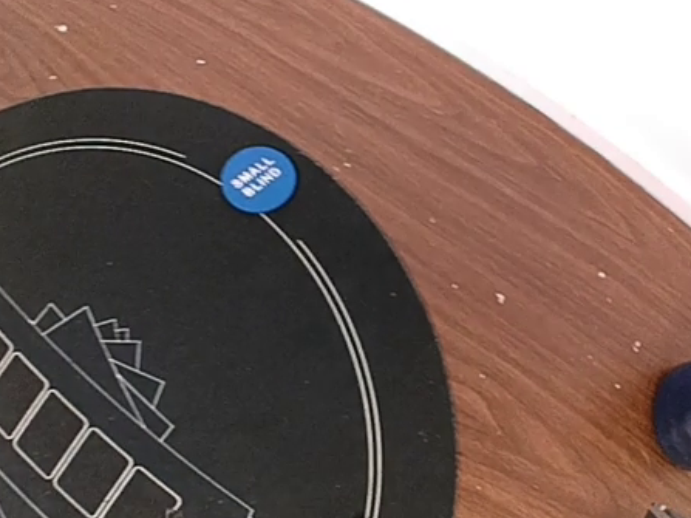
<question>How much further from the lens than pixel (373, 280) is pixel (54, 20)?</question>
<answer>51 millimeters</answer>
<question>Checking: how far is pixel (340, 310) from my camera right now?</question>
<answer>318 millimeters</answer>
<question>I'm checking: pixel (194, 119) further than 190 millimeters from the camera? Yes or no?</question>
<answer>Yes</answer>
<question>Can you tell how far pixel (121, 99) is from the camera?</question>
<answer>354 millimeters</answer>
<question>Along the viewing direction, how far away is pixel (532, 282)?</question>
<answer>342 millimeters</answer>
<question>distance from pixel (54, 20) to pixel (682, 373)?</question>
<answer>566 millimeters</answer>
<question>In this picture, how far from the camera is pixel (682, 373)?</question>
<answer>299 millimeters</answer>
